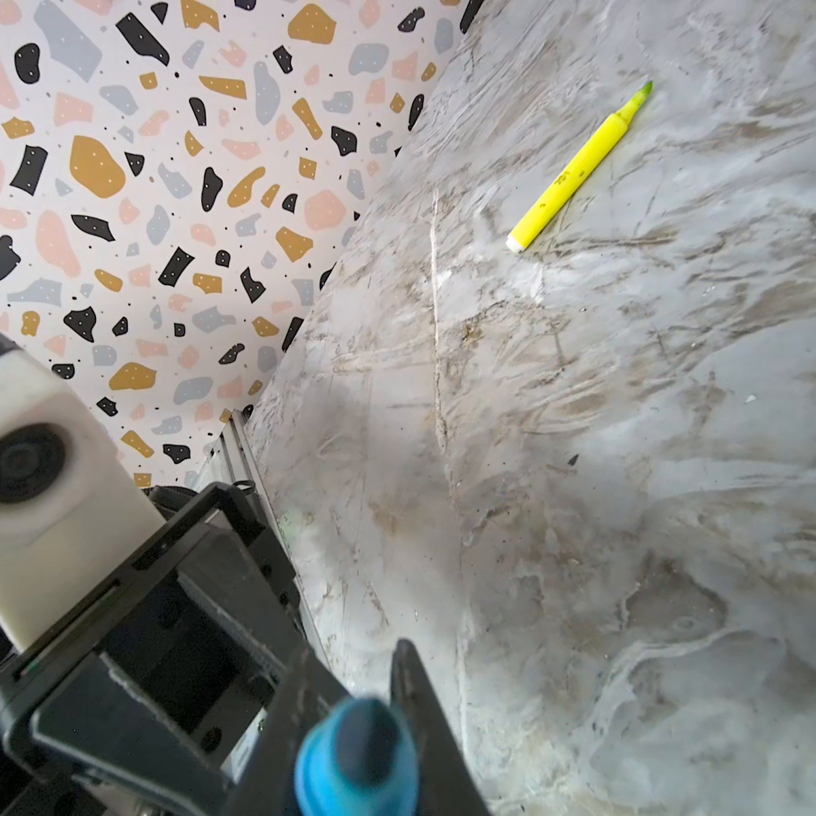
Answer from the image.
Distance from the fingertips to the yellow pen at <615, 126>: 35.1 cm.
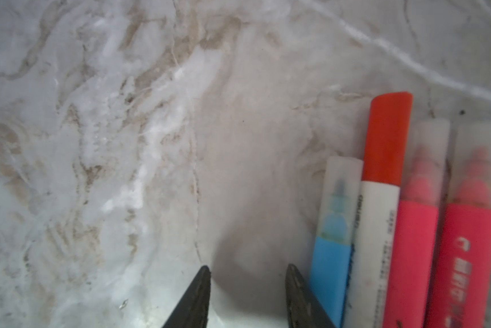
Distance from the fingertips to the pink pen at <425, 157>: 10.0 cm.
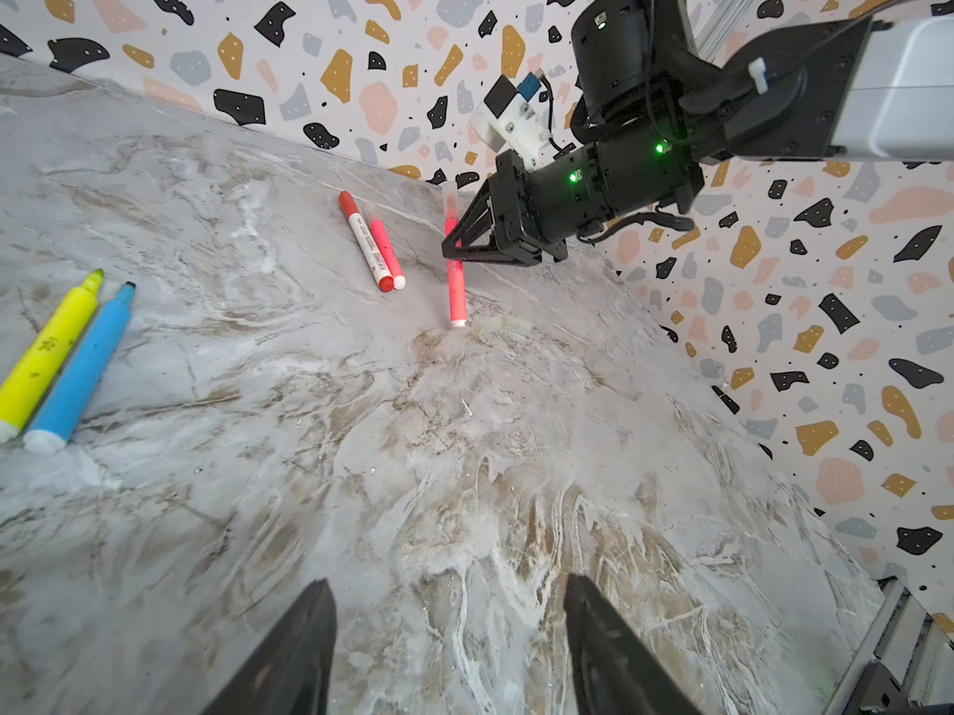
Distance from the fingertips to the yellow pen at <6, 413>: 23.9 cm.
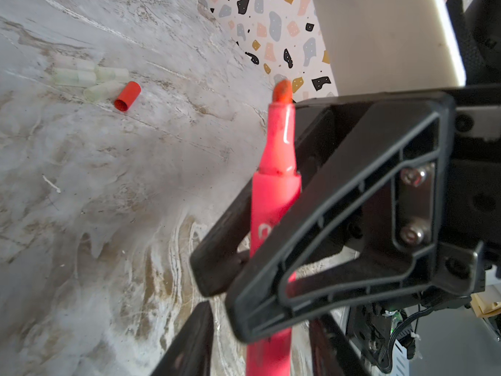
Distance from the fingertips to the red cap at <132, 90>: 28.7 cm.
